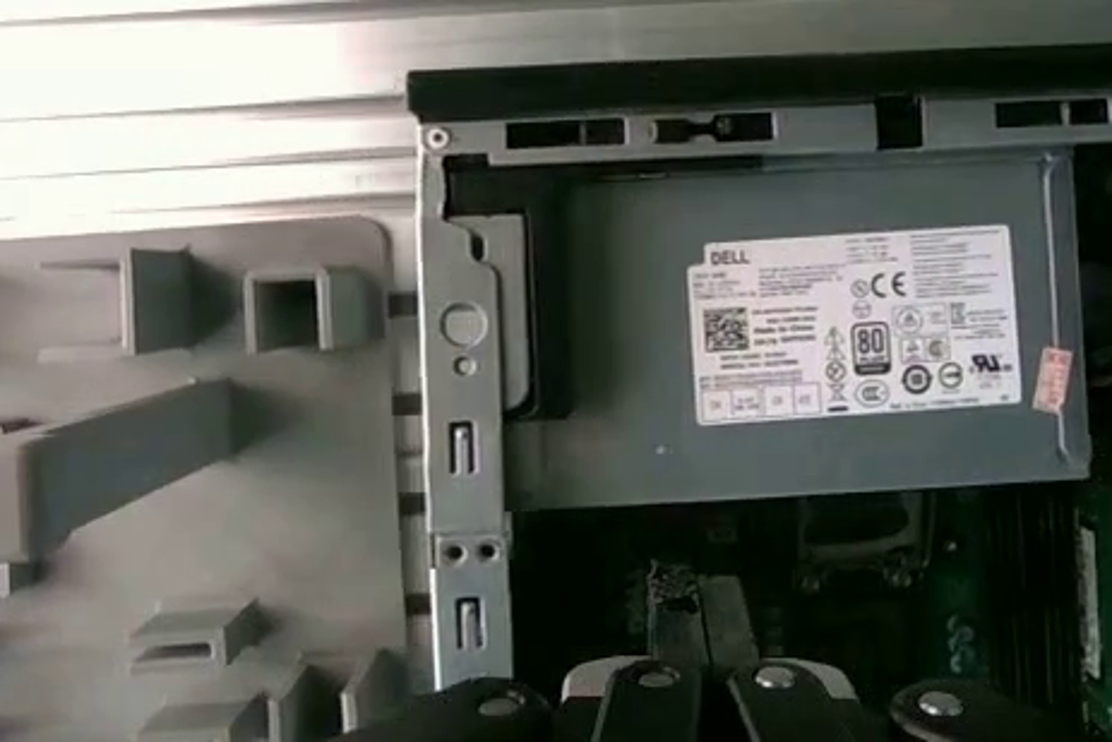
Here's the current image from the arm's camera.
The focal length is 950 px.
- Along whichever side is longest, how long is the grey power supply?
- 12.3 centimeters.
- gripper aperture needed for the grey power supply?
- 7.8 centimeters.
